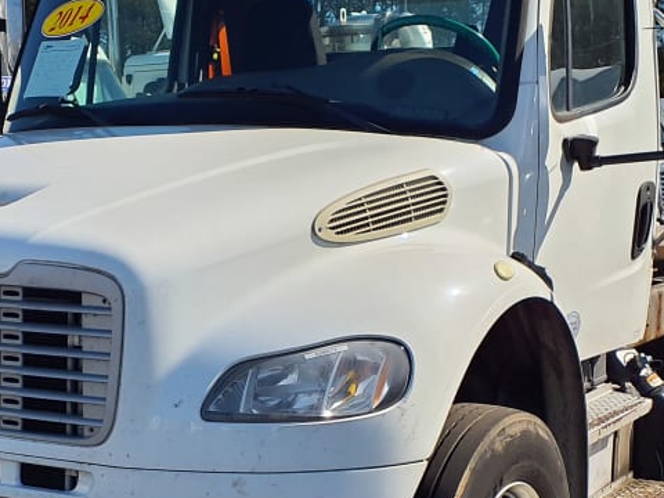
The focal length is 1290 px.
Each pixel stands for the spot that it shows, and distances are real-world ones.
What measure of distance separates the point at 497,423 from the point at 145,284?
1.03 meters

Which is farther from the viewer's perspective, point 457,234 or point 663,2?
point 663,2

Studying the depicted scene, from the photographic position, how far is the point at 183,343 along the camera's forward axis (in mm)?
2913

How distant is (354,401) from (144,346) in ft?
1.64

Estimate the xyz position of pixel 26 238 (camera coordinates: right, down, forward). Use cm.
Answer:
(-73, -2, 305)

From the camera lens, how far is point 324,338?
2.97 m

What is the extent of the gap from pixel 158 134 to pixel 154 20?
0.78 meters

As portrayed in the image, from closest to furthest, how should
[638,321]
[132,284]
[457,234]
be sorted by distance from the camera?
[132,284], [457,234], [638,321]

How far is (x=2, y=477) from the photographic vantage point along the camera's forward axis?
3084 mm

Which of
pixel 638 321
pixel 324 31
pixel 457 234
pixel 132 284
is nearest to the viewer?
pixel 132 284

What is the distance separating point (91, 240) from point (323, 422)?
69 centimetres

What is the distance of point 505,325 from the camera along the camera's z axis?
3816mm

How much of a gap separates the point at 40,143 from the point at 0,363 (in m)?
1.10

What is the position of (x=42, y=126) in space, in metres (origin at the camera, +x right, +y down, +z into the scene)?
(-0.98, -0.41, 4.35)

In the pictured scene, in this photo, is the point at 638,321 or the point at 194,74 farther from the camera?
the point at 638,321

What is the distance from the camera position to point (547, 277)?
4.18 m

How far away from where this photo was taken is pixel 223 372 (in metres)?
2.91

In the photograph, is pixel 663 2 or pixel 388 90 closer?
pixel 388 90

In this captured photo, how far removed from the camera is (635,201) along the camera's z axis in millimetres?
4938

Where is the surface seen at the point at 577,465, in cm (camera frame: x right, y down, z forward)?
(77, 68, 404)

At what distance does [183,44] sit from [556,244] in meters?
1.42

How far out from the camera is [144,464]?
2.89 m

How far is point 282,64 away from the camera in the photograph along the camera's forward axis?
427 cm
